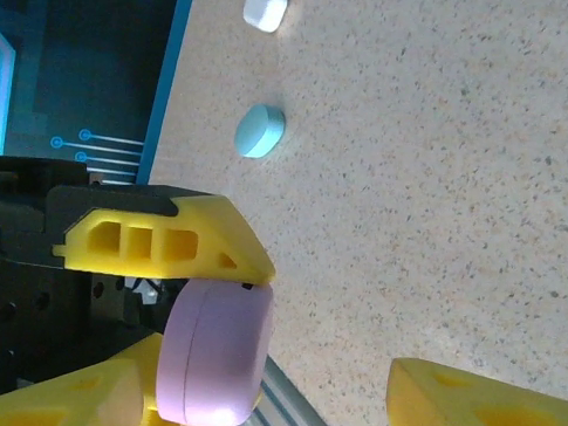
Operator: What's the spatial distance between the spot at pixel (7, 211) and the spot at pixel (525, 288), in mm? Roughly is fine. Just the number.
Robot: 265
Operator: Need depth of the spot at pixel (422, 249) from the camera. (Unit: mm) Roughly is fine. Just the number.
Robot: 325
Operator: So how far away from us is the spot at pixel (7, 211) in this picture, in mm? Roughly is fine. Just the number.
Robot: 135
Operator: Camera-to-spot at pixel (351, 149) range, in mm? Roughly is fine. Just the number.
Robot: 381
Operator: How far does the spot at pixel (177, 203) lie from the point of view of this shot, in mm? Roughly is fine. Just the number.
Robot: 136
